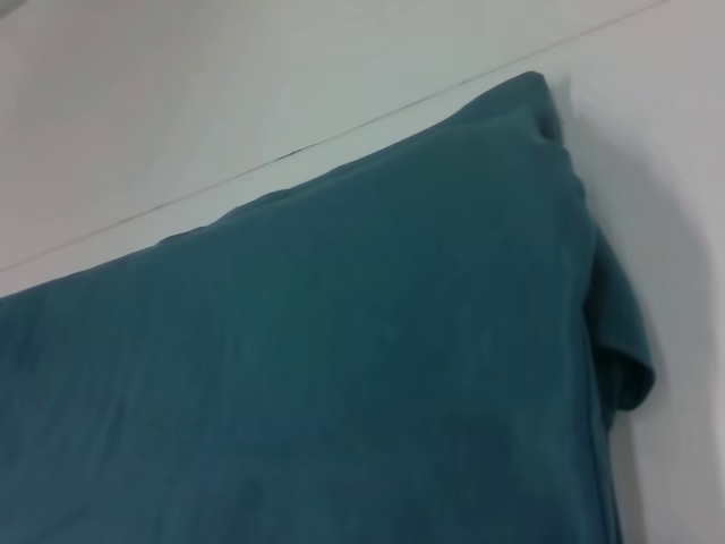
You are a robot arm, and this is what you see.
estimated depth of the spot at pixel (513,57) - 0.355 metres
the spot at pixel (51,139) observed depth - 0.646 metres
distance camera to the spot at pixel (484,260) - 0.264 metres
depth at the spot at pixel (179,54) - 0.595 metres
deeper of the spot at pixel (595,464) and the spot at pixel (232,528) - The spot at pixel (232,528)
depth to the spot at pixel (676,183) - 0.261 metres
